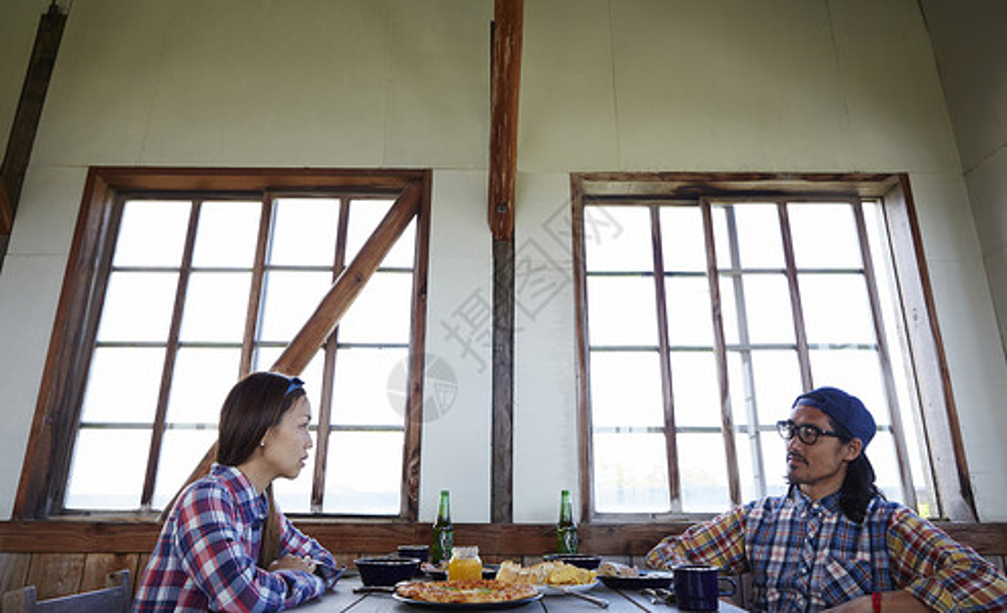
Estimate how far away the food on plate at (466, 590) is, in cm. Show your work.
Edge pixels: (395, 593), (538, 591)
Physical size ≈ 30.7 cm
Size in the image = √((538 - 395)² + (593 - 591)²) = 143 px
Focal length ≈ 630 px
Depth = focal length × physical size / size in the image = 630 × 30.7 / 143 = 135.3 cm
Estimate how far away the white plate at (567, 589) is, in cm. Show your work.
Edge pixels: (536, 587), (597, 584)
Physical size ≈ 15.1 cm
Size in the image = √((597 - 536)² + (587 - 584)²) = 61 px
Depth = focal length × physical size / size in the image = 630 × 15.1 / 61 = 156.0 cm
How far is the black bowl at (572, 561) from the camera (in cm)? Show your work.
Edge pixels: (544, 555), (600, 564)
Physical size ≈ 16.4 cm
Size in the image = √((600 - 544)² + (564 - 555)²) = 57 px
Depth = focal length × physical size / size in the image = 630 × 16.4 / 57 = 181.3 cm
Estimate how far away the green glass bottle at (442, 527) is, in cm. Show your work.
Edge pixels: (448, 490), (440, 564)
Physical size ≈ 27.3 cm
Size in the image = √((448 - 440)² + (564 - 490)²) = 74 px
Depth = focal length × physical size / size in the image = 630 × 27.3 / 74 = 232.4 cm
